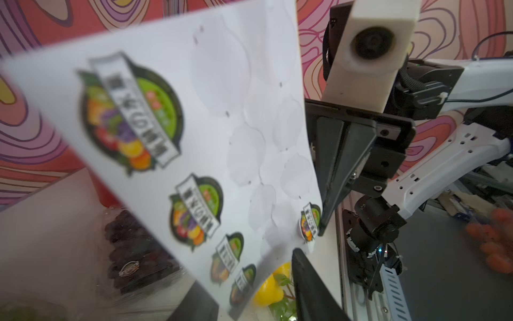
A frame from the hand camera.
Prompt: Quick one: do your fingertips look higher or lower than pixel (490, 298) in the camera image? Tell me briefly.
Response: The fingertips are higher in the camera image.

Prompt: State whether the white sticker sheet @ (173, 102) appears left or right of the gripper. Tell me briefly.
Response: Easy: left.

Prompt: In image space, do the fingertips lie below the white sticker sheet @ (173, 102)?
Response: Yes.

